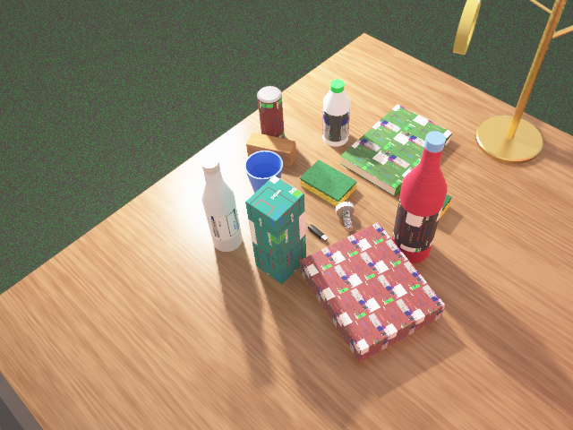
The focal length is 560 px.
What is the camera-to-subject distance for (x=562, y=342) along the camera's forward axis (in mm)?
967

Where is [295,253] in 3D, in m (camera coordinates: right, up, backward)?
(0.017, -0.071, -1.036)

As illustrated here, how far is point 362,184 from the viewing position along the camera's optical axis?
120.4 cm

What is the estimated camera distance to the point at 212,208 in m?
1.00

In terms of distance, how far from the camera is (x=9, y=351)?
1.00 meters

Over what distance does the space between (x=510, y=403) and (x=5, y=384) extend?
82.9 cm

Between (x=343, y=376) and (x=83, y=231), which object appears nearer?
(x=343, y=376)

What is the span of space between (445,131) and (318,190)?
1.079ft

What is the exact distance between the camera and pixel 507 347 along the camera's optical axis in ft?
3.17

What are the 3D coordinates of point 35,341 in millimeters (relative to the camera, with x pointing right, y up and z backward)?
(-456, -230, -1014)

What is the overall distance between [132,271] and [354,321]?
0.45 m

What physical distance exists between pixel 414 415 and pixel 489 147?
62.4 centimetres

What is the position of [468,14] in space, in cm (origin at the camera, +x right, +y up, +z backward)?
(36.9, 40.5, -113.2)

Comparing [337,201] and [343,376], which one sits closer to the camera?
[343,376]

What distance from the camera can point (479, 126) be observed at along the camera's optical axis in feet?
4.18

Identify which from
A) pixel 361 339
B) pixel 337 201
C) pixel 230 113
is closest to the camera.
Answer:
pixel 361 339

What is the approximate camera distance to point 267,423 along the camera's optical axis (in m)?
0.91

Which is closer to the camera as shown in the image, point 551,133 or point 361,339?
point 361,339

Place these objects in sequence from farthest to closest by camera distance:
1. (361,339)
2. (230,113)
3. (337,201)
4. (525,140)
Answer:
(230,113)
(525,140)
(337,201)
(361,339)

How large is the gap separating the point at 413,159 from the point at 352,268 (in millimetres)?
325

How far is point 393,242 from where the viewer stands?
1051mm

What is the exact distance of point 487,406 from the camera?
908 mm

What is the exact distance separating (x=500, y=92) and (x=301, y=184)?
1912 millimetres
